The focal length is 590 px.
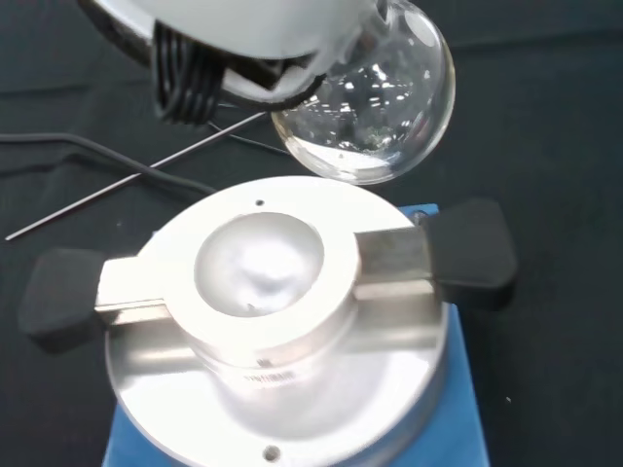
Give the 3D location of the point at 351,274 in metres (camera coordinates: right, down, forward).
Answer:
(0.014, 0.015, 0.221)

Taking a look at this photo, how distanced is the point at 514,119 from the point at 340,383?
0.939 ft

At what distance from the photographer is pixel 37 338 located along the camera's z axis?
232 mm

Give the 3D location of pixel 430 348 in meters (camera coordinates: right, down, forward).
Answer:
(0.045, 0.044, 0.228)

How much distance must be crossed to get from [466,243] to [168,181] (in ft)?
0.901

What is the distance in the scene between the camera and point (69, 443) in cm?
32.5

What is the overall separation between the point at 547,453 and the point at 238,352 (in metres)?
0.172

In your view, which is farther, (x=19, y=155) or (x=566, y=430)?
(x=19, y=155)

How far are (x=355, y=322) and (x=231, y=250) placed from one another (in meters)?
0.060

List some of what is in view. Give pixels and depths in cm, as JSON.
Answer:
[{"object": "metal block", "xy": [266, 292], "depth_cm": 24.7}]

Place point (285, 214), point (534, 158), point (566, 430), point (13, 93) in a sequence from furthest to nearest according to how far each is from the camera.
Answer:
1. point (13, 93)
2. point (534, 158)
3. point (566, 430)
4. point (285, 214)

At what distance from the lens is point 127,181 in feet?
1.462

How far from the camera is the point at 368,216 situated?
26.6cm

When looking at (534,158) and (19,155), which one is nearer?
(534,158)

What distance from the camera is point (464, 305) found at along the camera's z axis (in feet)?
0.727

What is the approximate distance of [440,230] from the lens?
0.230 m

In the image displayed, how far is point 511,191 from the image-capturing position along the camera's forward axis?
0.393 meters

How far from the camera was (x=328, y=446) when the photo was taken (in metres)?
0.210
